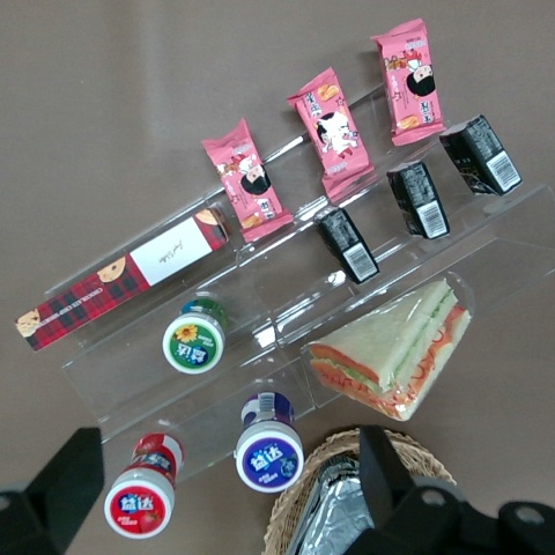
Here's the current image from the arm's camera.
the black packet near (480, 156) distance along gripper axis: 26.6 centimeters
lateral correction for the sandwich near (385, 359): right
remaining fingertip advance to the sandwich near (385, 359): 17.4 centimeters
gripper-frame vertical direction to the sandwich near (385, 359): down
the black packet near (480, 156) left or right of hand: right
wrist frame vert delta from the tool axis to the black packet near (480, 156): up 13.1 centimeters
